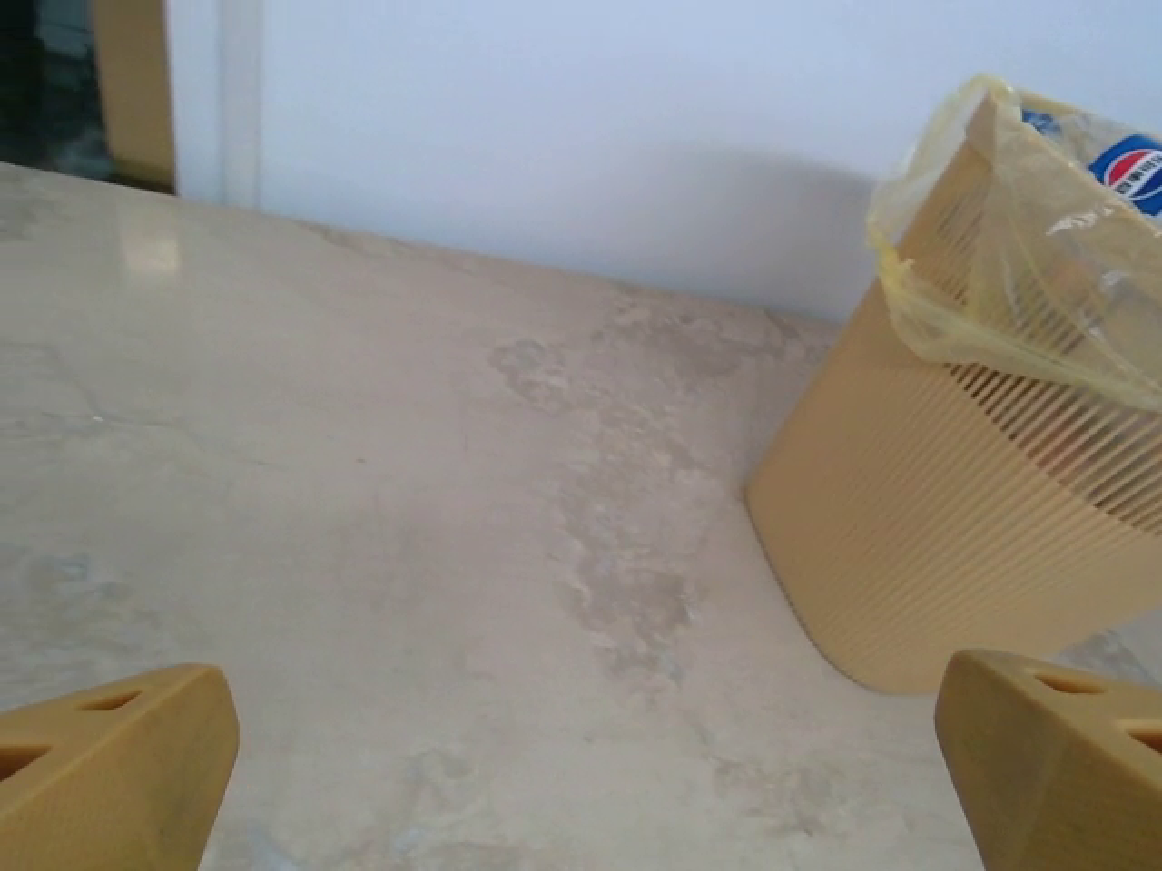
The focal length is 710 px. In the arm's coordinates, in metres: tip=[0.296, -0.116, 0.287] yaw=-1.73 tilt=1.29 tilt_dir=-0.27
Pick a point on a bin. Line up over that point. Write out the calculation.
Bin: at (945, 527)
Where the gripper would land: below the picture
Error right in the picture ≈ 0.250 m
Error up in the picture ≈ 0.191 m
Picture right, in the arm's axes = (cos(yaw), sin(yaw)) = (cos(-1.73), sin(-1.73)) = (-0.159, -0.987)
Picture up, in the arm's axes = (-sin(yaw), cos(yaw)) = (0.987, -0.159)
Move = error right × picture right + error up × picture up = 0.250 × (-0.159, -0.987) + 0.191 × (0.987, -0.159) = (0.149, -0.277) m
New position = tip + move = (0.296, -0.116) + (0.149, -0.277) = (0.445, -0.393) m
Length of the move = √(0.149² + (-0.277)²) = 0.315 m
Already lined up (within 0.02 m)? 0.315 ≥ 0.02, so no
